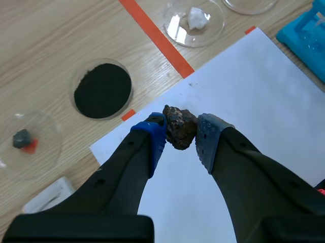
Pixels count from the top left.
Query: Identify whichever of the spot at 168,15 and the rough brown mineral seen at 180,127 lies farther from the camera.
Result: The spot at 168,15
Query: Identify whichever of the spot at 183,29 and the white box seen at 48,195 lies farther from the camera.
Result: The spot at 183,29
Query: Q: distance between the white box seen at 48,195 and the white paper seen at 254,101? A rough figure will do.
Result: 11 inches
